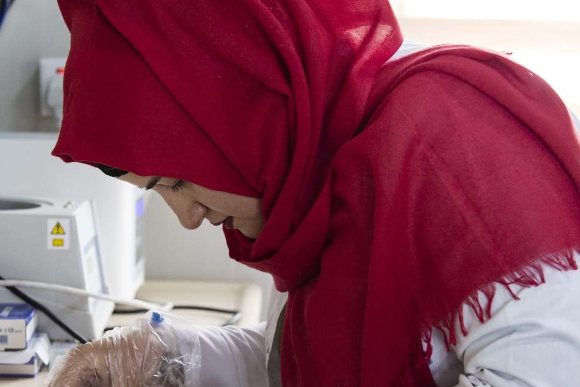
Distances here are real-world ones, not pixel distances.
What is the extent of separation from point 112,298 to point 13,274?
0.14 m

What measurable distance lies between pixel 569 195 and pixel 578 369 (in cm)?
14

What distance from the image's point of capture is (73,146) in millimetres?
778

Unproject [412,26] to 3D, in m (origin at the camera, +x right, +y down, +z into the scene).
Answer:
(0.27, -0.36, 1.84)

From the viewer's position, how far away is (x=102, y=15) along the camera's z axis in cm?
74

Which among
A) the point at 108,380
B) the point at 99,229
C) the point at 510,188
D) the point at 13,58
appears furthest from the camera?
the point at 13,58

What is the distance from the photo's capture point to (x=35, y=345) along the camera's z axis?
1.08 metres

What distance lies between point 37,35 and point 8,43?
0.06 metres

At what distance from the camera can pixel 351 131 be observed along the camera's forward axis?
2.46 ft

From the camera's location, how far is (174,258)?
1792 millimetres

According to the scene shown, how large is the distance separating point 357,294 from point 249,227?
0.19m

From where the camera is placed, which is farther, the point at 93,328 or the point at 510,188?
the point at 93,328

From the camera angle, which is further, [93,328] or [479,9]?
[479,9]

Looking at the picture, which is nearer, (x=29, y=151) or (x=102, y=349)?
(x=102, y=349)

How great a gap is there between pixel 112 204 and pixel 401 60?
74 centimetres

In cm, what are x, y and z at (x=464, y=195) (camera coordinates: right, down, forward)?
(13, 0, 64)

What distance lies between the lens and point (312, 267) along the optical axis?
819 millimetres

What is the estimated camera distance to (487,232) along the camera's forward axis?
636mm

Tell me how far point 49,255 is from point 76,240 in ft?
0.14

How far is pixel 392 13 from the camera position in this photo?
0.78 metres

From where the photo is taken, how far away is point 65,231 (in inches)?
44.9

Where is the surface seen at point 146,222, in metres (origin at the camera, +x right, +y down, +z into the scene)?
(-0.31, 0.06, 1.78)

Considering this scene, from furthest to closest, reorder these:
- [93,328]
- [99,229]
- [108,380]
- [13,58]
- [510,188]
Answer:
[13,58]
[99,229]
[93,328]
[108,380]
[510,188]
